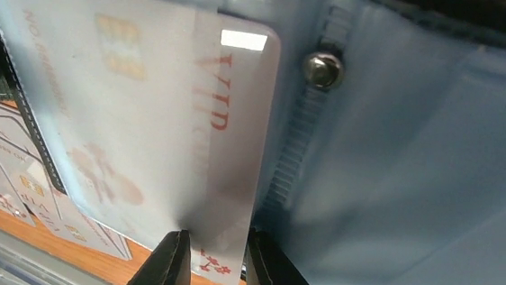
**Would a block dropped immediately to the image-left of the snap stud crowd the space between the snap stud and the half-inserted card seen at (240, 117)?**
yes

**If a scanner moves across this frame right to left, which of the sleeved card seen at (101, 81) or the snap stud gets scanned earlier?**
the snap stud

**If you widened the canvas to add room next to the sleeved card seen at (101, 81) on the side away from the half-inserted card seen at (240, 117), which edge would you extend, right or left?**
left

